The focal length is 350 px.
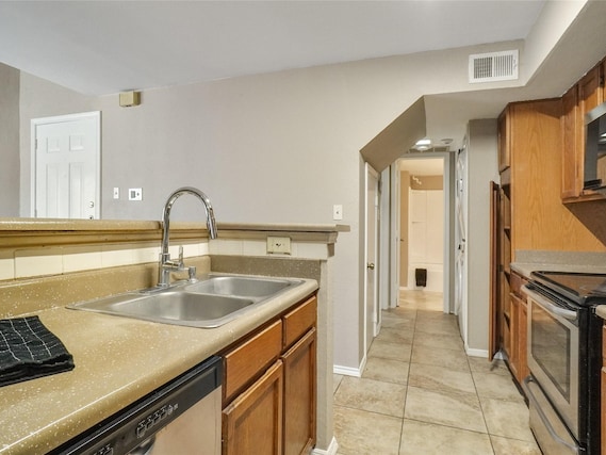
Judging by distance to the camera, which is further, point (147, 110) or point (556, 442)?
point (147, 110)

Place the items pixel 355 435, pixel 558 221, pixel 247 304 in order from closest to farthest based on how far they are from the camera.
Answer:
pixel 247 304 → pixel 355 435 → pixel 558 221

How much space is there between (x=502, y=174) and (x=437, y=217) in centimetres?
394

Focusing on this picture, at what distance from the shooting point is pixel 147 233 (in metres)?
1.35

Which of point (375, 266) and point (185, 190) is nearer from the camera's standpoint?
point (185, 190)

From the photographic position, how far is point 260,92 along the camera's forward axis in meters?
2.96

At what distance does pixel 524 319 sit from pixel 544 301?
0.60 meters

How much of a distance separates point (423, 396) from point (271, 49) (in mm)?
2650

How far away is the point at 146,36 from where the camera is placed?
8.00ft

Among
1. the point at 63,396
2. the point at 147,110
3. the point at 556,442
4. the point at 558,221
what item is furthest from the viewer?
the point at 147,110

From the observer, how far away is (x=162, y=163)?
3.30 metres

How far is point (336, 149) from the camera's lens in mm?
2754

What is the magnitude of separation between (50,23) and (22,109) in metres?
1.95

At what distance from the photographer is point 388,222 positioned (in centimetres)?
458

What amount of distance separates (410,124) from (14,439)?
10.0ft

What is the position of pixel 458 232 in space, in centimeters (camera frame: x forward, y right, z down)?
(416, 181, 6)

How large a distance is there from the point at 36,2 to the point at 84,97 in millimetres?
1609

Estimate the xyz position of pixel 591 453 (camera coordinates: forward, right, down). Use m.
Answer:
(1.38, 1.10, 0.86)

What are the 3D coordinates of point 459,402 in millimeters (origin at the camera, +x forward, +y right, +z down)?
(2305, 1008, 1128)

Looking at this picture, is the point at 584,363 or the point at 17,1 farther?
the point at 17,1

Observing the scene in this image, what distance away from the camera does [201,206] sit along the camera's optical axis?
125 inches

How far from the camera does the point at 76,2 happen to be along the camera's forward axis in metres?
2.05

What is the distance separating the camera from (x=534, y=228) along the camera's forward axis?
8.64 feet
